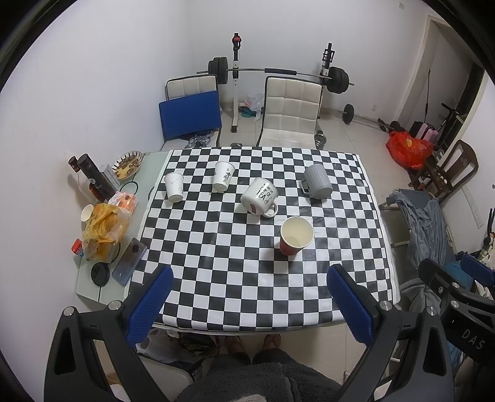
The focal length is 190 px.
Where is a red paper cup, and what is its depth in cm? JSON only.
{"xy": [295, 240], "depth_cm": 46.1}
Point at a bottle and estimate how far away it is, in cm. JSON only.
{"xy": [96, 178], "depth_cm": 48.6}
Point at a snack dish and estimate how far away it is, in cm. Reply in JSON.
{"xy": [127, 164], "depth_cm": 72.5}
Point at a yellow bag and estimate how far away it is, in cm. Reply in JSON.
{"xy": [104, 227], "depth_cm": 40.4}
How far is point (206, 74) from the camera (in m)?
1.098
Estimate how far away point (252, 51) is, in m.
1.580
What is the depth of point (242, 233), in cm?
57.2
